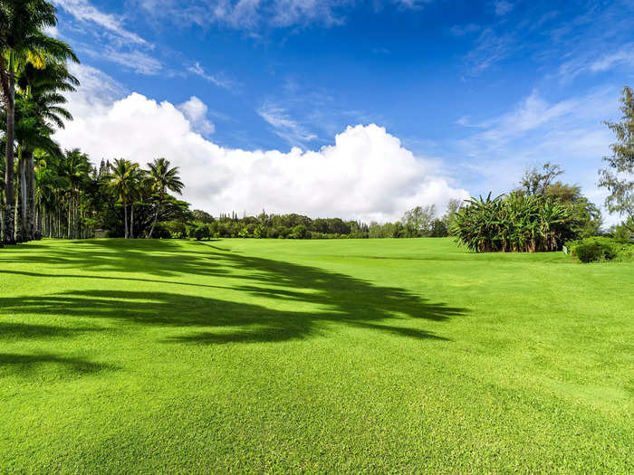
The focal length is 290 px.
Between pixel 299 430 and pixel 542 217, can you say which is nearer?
pixel 299 430

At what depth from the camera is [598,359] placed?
174 inches

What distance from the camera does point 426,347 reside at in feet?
15.1

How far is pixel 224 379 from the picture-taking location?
3.08 m

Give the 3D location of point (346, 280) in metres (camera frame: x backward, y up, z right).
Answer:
(-12.14, -1.84, 1.25)

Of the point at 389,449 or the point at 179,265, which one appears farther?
the point at 179,265

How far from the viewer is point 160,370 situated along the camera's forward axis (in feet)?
10.4

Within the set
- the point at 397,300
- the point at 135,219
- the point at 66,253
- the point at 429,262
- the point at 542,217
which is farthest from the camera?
the point at 135,219

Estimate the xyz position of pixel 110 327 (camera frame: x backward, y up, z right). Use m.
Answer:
(-4.24, -1.34, -3.05)

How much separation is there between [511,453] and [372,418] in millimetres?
1089

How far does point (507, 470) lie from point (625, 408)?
209cm

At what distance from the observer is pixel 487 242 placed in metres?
23.6

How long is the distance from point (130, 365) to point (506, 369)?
4.76 metres

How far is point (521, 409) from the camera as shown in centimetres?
289

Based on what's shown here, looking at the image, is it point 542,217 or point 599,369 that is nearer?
point 599,369

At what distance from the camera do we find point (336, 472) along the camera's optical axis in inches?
79.0

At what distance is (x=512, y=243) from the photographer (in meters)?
22.2

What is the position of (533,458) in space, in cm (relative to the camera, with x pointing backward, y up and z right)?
(-224, -173, 169)

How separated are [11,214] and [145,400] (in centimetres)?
2369

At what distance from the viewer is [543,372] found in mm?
3908

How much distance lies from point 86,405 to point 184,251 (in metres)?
17.3

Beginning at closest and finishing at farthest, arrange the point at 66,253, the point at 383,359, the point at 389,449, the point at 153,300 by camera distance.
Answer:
the point at 389,449 → the point at 383,359 → the point at 153,300 → the point at 66,253

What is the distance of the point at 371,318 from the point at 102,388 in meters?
4.97
